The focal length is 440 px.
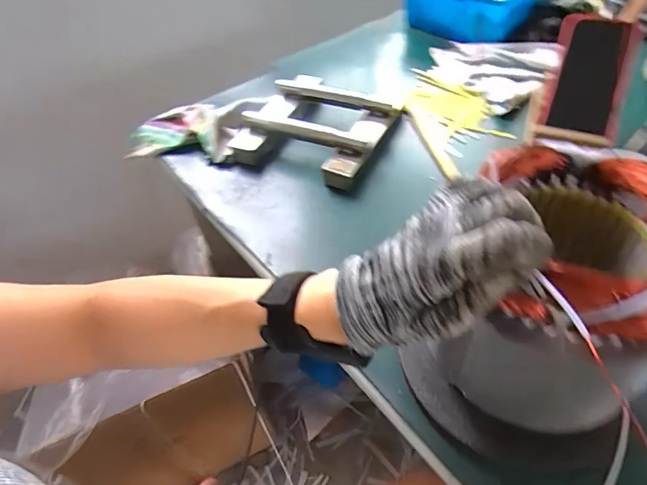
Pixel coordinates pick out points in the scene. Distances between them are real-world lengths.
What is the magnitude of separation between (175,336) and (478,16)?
2.334 feet

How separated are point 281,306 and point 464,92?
511 millimetres

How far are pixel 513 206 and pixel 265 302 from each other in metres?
0.158

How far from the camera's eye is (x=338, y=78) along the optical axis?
30.05 inches

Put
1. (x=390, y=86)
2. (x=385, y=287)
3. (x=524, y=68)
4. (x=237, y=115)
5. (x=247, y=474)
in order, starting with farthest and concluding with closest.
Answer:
(x=247, y=474)
(x=390, y=86)
(x=524, y=68)
(x=237, y=115)
(x=385, y=287)

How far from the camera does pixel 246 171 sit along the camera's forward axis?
0.581 meters

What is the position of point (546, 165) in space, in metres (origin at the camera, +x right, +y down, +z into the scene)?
(0.150, -0.052, 0.296)

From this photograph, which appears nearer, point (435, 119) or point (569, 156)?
point (569, 156)

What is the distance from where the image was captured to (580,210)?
1.009 feet

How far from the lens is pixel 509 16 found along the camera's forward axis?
0.747 meters

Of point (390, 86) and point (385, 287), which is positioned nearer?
point (385, 287)

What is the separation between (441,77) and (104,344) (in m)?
0.611

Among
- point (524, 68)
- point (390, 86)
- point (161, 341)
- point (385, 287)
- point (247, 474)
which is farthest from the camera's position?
point (247, 474)

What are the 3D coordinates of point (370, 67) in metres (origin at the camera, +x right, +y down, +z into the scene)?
(0.078, -0.293, 0.737)

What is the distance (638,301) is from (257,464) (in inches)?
38.74

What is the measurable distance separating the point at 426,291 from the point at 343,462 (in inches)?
36.40

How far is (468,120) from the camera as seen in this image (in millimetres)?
607

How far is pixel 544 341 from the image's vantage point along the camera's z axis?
0.811 feet

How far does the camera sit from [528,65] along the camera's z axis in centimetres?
65.8

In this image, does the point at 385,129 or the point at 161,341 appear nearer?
the point at 161,341

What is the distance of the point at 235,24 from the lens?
1.335 meters

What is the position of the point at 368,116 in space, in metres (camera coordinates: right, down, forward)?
(0.061, -0.172, 0.600)

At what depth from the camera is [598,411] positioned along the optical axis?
294 millimetres
